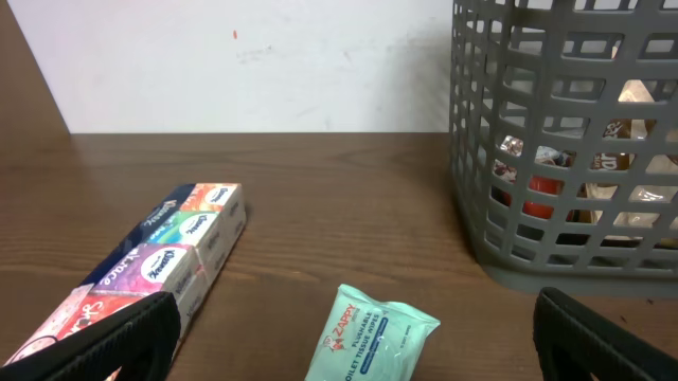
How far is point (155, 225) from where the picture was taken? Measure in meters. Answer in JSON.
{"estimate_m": 0.316}
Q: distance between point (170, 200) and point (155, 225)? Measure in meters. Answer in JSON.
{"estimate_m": 0.048}
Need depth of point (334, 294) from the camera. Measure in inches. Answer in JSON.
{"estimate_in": 12.2}
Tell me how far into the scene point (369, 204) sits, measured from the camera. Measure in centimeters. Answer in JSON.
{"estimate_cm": 42.8}
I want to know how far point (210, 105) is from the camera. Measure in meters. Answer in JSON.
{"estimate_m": 0.614}
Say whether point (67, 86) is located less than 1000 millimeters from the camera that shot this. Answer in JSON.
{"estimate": true}
